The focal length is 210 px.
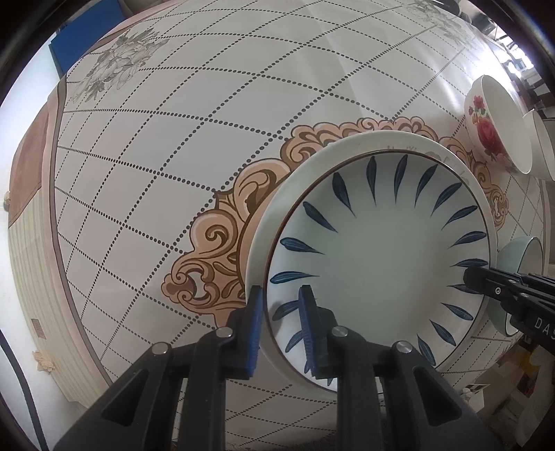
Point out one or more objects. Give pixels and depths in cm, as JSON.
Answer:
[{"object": "larger white flowered plate", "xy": [274, 215], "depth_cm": 11.9}, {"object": "blue-leaf plate", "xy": [378, 257], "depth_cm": 14.1}, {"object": "tablecloth", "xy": [208, 121], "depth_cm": 15.8}]

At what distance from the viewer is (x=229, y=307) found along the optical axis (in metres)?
0.172

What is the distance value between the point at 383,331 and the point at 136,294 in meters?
0.231

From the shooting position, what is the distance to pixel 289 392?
0.586 ft

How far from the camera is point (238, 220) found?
16.5cm

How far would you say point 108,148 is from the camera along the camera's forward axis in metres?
0.162

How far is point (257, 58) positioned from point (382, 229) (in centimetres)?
19.1

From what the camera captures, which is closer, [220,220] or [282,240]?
[282,240]

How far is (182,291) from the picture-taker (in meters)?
0.172

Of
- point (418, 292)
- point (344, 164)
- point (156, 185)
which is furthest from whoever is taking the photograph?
point (156, 185)

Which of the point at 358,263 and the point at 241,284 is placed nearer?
the point at 358,263

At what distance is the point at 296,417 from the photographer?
182mm

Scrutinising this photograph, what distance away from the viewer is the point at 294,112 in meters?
0.156

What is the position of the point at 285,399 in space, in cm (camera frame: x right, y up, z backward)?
(0.7, -17.5, -18.0)

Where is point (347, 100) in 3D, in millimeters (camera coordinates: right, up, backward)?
(60, 120, -153)

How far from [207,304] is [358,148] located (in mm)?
166

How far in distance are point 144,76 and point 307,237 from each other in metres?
0.252

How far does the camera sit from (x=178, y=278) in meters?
0.171
